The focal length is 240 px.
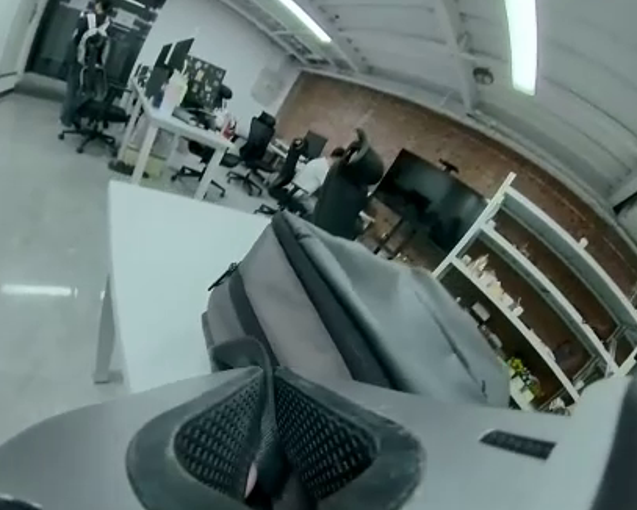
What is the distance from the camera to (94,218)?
1142mm

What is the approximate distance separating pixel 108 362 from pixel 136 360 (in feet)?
2.181

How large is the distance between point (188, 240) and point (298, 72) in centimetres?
591.0

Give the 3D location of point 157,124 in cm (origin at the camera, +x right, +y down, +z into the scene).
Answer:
(-93.0, -80.3, 110.0)

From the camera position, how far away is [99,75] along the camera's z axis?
1437 millimetres

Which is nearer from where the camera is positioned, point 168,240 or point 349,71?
point 168,240

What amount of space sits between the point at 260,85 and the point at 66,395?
18.630 feet

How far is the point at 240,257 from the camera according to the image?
1.443ft

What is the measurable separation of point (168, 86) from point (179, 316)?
153.9 cm

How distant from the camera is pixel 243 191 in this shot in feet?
10.953

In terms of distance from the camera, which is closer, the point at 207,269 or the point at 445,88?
the point at 207,269

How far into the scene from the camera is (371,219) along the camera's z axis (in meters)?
3.342

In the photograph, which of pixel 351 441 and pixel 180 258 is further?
pixel 180 258

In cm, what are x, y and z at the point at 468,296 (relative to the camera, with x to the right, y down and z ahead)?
(182.0, 48.7, 272.5)

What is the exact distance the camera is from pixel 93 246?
38.99 inches

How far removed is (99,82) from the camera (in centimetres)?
147.3

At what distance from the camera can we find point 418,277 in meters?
0.402

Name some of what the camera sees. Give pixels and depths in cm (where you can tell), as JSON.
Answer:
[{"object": "backpack", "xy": [390, 321]}, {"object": "table", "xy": [155, 274], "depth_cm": 26.8}]
